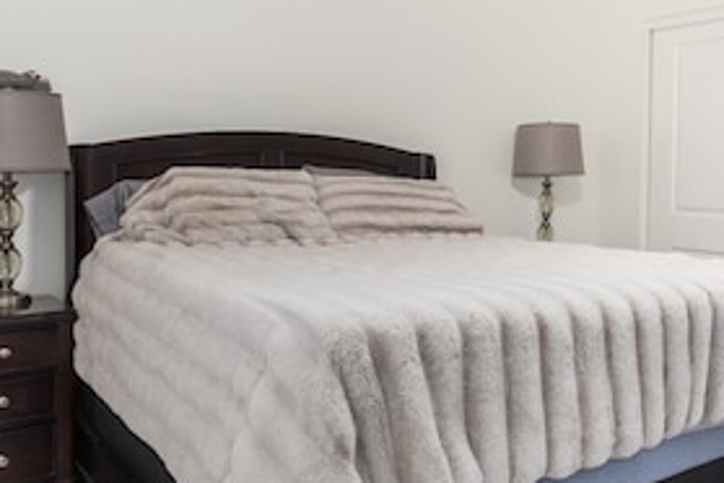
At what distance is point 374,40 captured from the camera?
4.08 meters

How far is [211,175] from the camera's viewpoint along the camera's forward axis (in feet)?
10.7

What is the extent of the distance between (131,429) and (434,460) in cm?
113

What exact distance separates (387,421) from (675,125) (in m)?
3.41

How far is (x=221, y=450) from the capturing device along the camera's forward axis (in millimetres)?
1761

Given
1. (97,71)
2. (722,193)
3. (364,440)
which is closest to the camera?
(364,440)

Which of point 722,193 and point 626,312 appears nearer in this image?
point 626,312

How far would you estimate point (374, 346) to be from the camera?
1612mm

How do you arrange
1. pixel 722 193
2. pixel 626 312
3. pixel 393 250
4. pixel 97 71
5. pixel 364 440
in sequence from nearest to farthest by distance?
1. pixel 364 440
2. pixel 626 312
3. pixel 393 250
4. pixel 97 71
5. pixel 722 193

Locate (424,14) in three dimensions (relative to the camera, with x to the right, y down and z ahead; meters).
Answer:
(0.32, -1.15, 4.21)

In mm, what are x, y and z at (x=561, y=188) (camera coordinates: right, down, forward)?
(1153, -305, 4756)

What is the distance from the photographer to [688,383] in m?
1.95

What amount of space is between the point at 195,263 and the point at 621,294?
4.14ft

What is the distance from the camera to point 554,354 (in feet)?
5.78

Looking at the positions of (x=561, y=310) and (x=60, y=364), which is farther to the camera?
(x=60, y=364)

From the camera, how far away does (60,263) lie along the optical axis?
3.44 meters

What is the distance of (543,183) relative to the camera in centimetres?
464

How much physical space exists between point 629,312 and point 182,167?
206cm

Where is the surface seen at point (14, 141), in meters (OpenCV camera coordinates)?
(-1.08, -0.33, 2.87)

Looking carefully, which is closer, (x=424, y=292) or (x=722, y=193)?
(x=424, y=292)

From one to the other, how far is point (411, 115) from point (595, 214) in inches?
55.3

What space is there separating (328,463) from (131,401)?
1029mm

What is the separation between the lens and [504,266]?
2.42 metres
